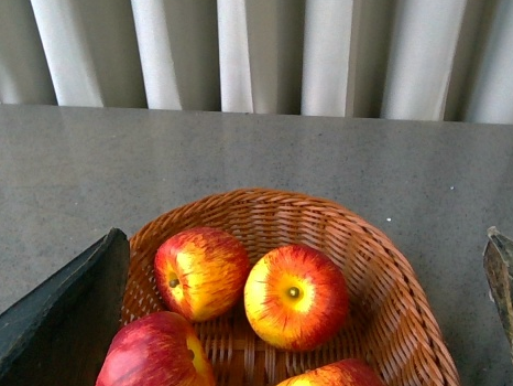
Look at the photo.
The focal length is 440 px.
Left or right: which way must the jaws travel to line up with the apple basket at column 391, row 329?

Right.

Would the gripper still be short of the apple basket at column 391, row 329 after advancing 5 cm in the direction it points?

Yes.

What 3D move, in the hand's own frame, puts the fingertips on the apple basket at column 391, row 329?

Right by 8.1 cm, down by 18.9 cm, forward by 12.5 cm.

